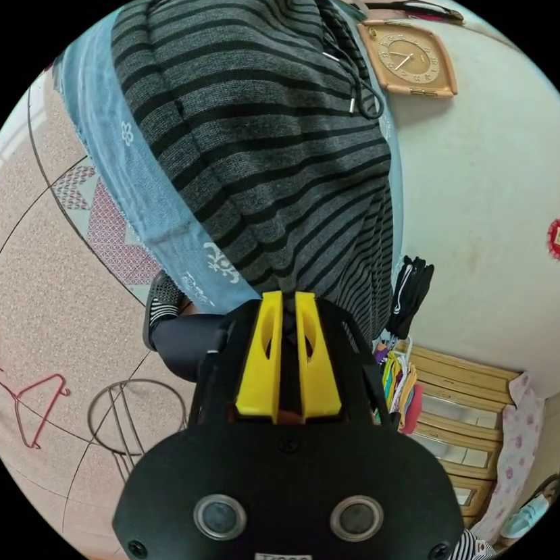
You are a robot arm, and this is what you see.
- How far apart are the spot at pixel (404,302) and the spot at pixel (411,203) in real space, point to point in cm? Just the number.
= 60.3
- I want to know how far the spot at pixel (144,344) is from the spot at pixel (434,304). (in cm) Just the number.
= 201.9
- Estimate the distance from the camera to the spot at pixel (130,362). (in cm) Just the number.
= 58.4
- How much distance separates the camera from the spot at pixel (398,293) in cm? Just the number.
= 97.3
